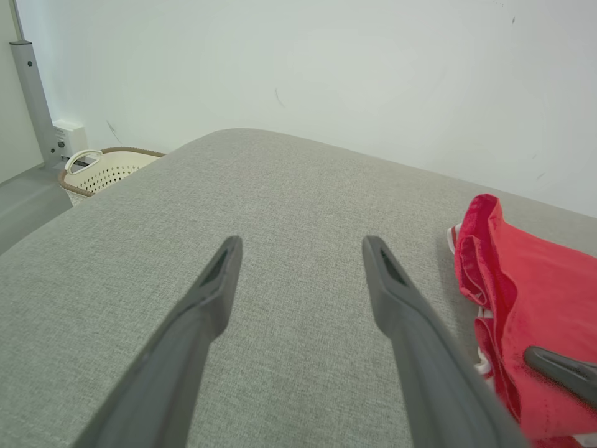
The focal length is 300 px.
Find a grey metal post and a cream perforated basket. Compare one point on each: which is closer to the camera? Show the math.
Grey metal post: at (20, 47), depth ≈ 65.5 cm
Cream perforated basket: at (120, 160), depth ≈ 77.8 cm
Depths: 65.5 < 77.8
Closer to the camera: grey metal post
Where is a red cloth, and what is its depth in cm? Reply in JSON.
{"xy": [559, 300], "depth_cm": 21.7}
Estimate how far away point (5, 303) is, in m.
0.199
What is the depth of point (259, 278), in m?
0.229
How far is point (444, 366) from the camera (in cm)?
6.1
